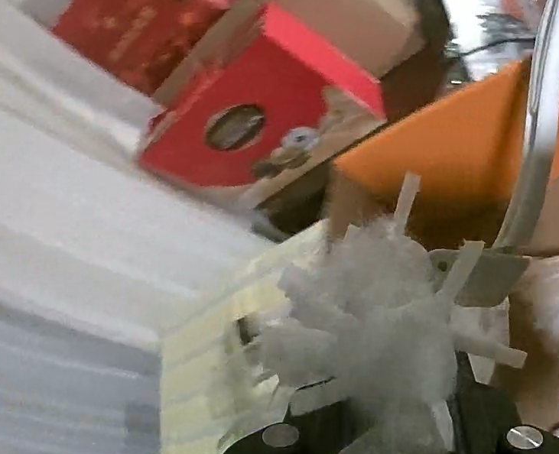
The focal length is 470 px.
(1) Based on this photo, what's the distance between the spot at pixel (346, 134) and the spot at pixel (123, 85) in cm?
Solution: About 37.3 cm, straight-line.
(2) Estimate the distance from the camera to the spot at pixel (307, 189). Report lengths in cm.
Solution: I'd estimate 77.0 cm.
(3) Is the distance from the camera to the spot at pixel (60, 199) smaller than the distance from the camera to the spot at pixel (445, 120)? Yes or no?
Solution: No
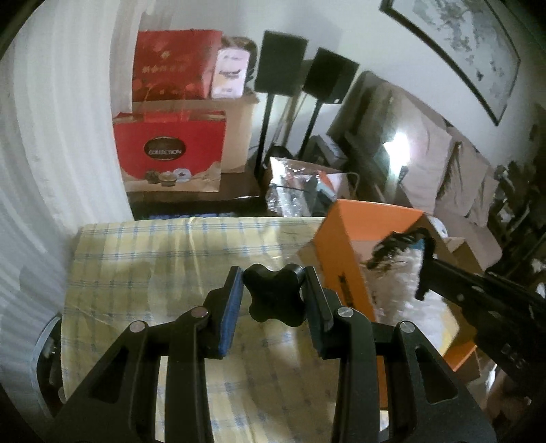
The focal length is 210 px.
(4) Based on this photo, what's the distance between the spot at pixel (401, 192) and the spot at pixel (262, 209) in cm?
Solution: About 49.1 cm, straight-line.
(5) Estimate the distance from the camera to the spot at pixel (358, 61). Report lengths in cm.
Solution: I'd estimate 74.7 cm.
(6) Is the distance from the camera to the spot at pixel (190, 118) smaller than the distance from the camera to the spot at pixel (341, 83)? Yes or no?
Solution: Yes
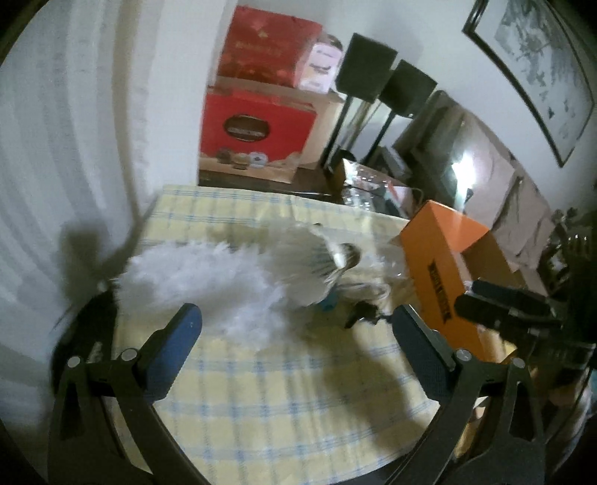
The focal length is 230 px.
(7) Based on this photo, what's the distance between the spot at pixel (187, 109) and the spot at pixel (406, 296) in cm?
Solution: About 48.5 cm, straight-line.
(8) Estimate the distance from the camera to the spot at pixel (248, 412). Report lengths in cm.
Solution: I'd estimate 17.0 cm.
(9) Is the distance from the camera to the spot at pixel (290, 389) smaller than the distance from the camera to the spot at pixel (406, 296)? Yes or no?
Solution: Yes
